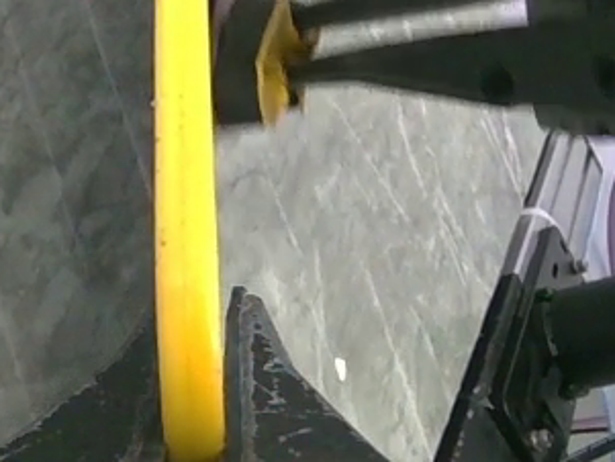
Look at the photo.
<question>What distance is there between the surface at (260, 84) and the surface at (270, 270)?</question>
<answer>approximately 0.149 m</answer>
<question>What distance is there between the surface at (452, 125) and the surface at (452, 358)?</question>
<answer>approximately 0.165 m</answer>
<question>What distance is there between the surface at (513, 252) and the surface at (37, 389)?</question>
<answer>approximately 0.391 m</answer>
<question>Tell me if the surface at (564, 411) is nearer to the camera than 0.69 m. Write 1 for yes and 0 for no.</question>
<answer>1</answer>
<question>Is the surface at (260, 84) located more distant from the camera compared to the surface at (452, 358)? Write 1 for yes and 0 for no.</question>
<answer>0</answer>
